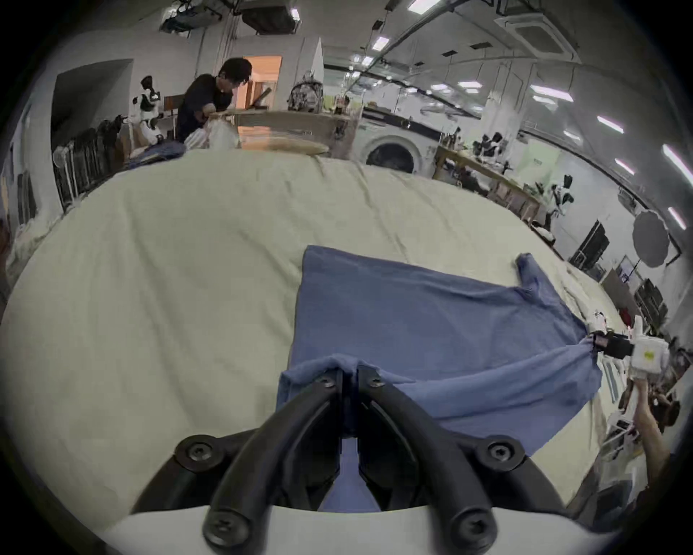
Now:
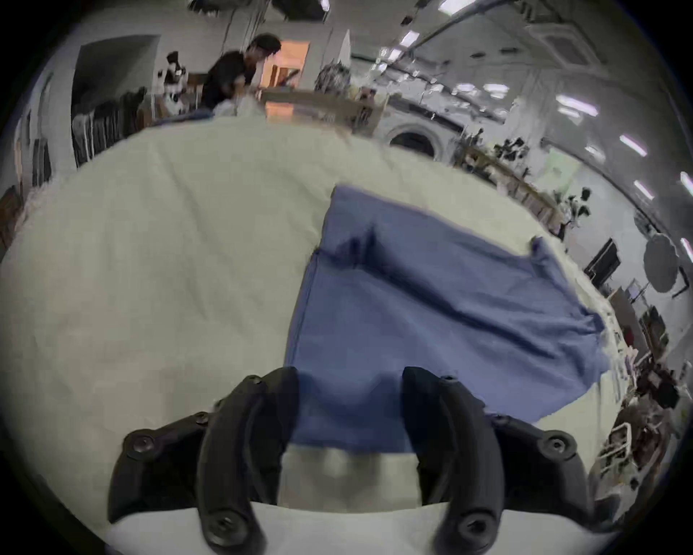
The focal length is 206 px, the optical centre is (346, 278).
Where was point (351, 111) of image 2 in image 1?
[326, 128]
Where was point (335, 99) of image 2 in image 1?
[309, 116]
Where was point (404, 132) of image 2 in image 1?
[381, 144]
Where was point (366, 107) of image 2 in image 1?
[341, 121]
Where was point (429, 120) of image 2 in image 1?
[405, 129]
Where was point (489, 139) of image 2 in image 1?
[467, 137]
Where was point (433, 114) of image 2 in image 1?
[409, 123]
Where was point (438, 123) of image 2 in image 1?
[415, 131]
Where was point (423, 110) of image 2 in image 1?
[398, 118]
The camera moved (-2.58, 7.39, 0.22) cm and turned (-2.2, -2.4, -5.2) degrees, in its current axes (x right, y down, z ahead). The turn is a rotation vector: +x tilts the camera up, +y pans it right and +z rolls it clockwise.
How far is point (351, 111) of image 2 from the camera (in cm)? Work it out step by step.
Same point in image 1: (326, 128)
Lens distortion: too large to triangulate
Estimated depth ~ 114.1 cm
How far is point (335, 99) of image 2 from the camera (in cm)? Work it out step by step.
Same point in image 1: (309, 116)
Lens distortion: too large to triangulate
Estimated depth ~ 102.1 cm
